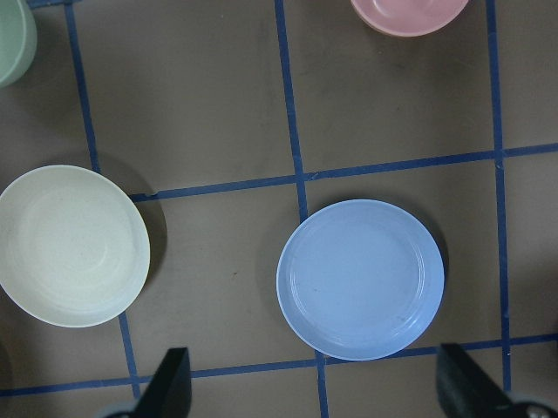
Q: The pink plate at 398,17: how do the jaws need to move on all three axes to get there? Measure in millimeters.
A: Your fingertips get to the pink plate at 398,17 if you move the hand 119 millimeters to the right, 245 millimeters up and 315 millimeters forward.
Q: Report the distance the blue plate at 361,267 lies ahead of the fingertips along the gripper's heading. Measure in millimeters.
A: Depth-wise, along the approach, the blue plate at 361,267 lies in front of the fingers by 338 millimeters.
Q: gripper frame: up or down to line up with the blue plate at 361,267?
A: In the gripper's frame, pointing straight at the blue plate at 361,267 requires the gripper to move down.
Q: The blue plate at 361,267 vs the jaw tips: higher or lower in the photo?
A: The blue plate at 361,267 is higher in the photo.
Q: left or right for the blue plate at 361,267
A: In this image, the blue plate at 361,267 sits on the gripper's right.
